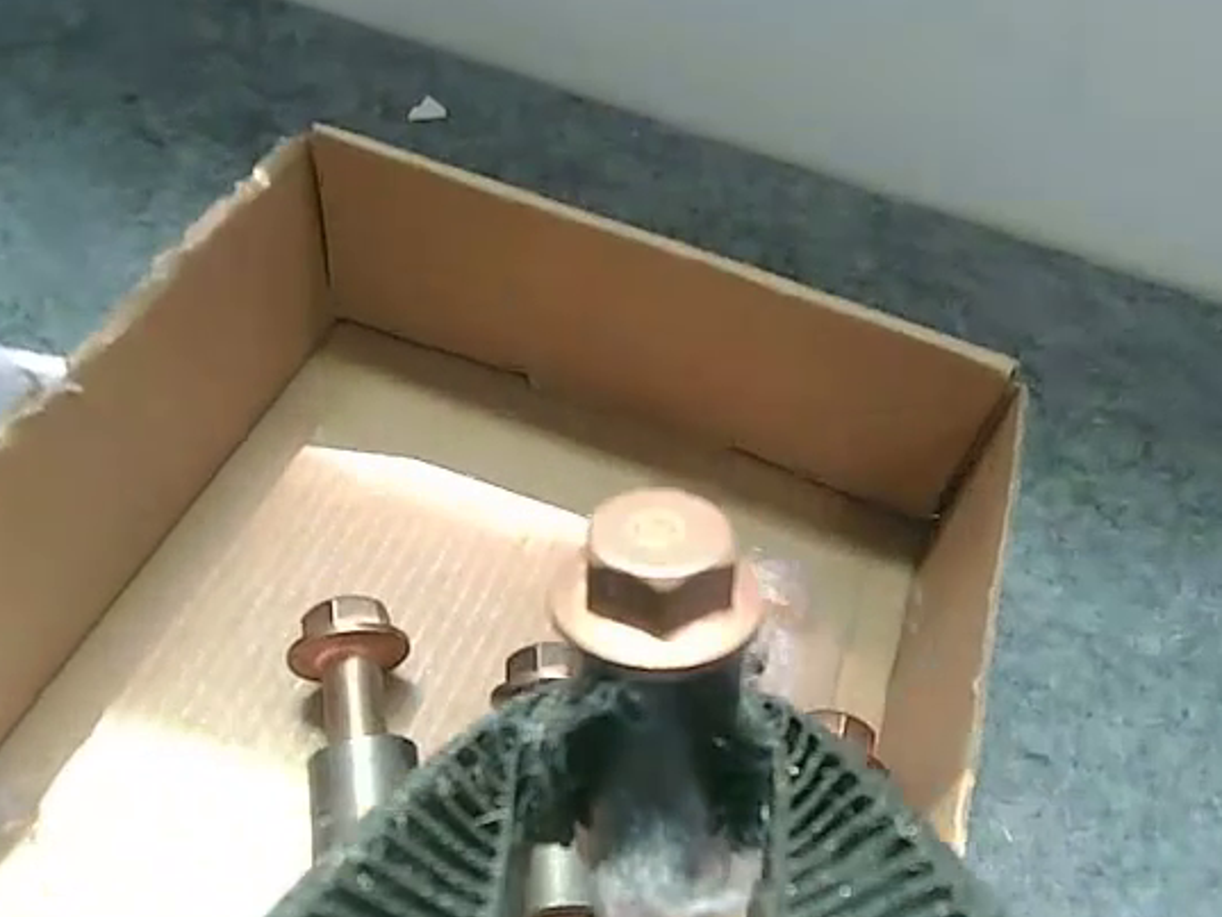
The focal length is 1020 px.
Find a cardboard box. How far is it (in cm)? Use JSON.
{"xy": [383, 378], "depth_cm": 23.7}
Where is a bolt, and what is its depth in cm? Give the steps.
Position in the image: (349, 649)
Edges: (323, 604), (381, 715)
Apparent size = √((381 − 323)² + (715 − 604)²) = 125 px
Real size ≈ 2.2 cm
Distance = focal length × real size ÷ apparent size = 1020 × 2.2 ÷ 125 = 18.0 cm
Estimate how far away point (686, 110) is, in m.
0.316
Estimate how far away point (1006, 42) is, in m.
0.273
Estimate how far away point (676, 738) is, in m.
0.102
